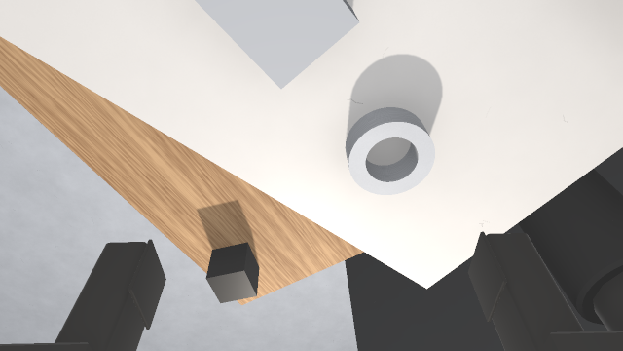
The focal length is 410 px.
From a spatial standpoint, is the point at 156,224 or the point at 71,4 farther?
the point at 156,224

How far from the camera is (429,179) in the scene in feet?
0.931

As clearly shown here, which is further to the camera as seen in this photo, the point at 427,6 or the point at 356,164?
the point at 356,164

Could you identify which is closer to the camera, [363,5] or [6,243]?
[363,5]

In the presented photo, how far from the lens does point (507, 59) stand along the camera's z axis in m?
0.238

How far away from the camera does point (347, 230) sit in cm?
30.7

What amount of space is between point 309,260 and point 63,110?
19.7 centimetres

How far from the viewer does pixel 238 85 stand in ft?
0.787

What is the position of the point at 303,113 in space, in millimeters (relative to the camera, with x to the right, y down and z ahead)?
(-5, -38, 252)

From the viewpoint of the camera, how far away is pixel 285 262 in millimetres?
327

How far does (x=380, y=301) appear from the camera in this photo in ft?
2.046

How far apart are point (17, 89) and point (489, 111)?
0.280 meters

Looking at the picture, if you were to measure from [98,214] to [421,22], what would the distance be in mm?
1071

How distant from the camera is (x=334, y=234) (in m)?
0.312

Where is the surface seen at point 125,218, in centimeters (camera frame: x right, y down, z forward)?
(-49.1, 11.4, 109.2)

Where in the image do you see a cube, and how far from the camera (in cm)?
[233,273], 29.1 cm

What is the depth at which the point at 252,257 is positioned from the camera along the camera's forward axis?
31.6 cm

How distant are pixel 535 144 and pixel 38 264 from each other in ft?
4.321
